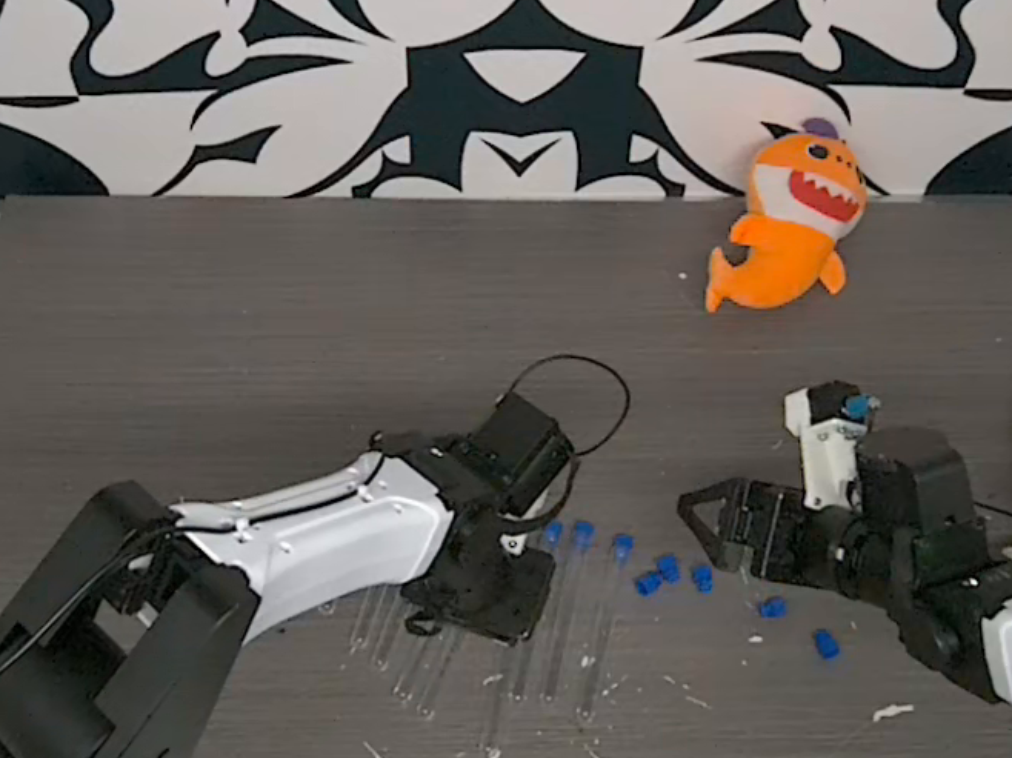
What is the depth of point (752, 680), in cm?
91.7
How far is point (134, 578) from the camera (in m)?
0.541
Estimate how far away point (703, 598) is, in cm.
95.7
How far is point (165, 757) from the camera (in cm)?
50.5
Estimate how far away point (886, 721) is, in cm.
88.6
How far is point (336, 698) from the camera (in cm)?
90.1
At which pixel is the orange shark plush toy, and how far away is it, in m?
(805, 191), 1.142 m
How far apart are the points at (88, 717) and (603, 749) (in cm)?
49.3
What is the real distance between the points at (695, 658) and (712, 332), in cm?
33.3
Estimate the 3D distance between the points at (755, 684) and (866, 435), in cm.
26.8
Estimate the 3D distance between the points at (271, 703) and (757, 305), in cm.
58.0
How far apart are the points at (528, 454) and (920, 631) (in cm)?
25.6
